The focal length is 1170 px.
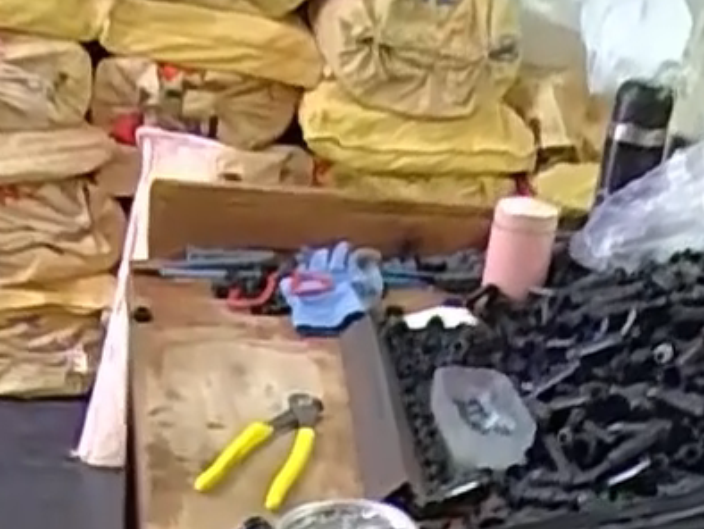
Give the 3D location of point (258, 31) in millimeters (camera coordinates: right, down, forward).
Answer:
(-180, -448, 2298)

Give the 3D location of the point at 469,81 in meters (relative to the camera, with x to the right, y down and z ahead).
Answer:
(0.220, -0.341, 2.213)

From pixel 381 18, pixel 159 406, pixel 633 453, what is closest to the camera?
pixel 633 453

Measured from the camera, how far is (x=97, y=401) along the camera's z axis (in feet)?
7.281

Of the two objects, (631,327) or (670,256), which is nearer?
(631,327)

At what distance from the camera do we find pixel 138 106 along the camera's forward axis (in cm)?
219.6

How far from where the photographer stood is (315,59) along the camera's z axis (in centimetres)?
234.0

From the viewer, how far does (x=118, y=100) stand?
88.74 inches

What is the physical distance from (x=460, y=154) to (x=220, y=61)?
504 millimetres

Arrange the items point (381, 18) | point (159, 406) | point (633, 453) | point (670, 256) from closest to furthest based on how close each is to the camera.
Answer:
point (633, 453) → point (159, 406) → point (670, 256) → point (381, 18)

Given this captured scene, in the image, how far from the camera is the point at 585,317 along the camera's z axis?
1.014 metres

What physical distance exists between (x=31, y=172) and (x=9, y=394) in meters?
0.443

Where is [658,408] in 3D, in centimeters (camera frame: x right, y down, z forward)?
(22.4, 10.5, 84.2)

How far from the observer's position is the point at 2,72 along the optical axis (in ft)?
7.107

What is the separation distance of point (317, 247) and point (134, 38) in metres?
1.336

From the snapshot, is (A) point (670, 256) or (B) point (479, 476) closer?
(B) point (479, 476)

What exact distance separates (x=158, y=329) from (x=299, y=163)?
1.277 metres

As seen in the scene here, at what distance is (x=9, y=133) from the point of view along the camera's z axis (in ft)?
7.397

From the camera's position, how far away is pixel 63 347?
7.689 ft

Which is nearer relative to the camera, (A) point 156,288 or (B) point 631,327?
(B) point 631,327

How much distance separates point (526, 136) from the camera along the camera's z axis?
2.244m

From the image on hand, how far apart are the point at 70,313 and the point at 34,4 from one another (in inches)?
23.33

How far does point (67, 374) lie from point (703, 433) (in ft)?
5.752
